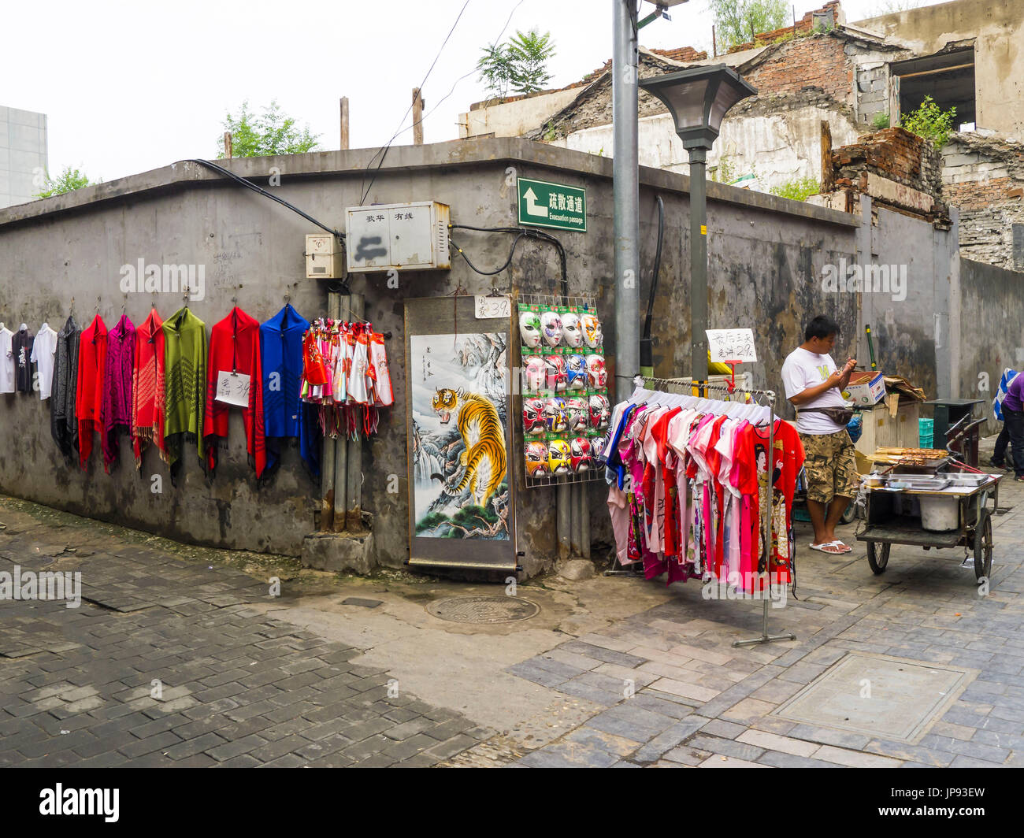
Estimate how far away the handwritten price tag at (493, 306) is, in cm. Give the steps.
Opposite edges: (474, 307), (511, 306)
Actual span ≈ 30.5 cm
Span in pixels = √((511 - 474)² + (307 - 306)²) = 37 px
Focal length ≈ 840 px
Distance = focal length × actual span / span in pixels = 840 × 30.5 / 37 = 692.4 cm
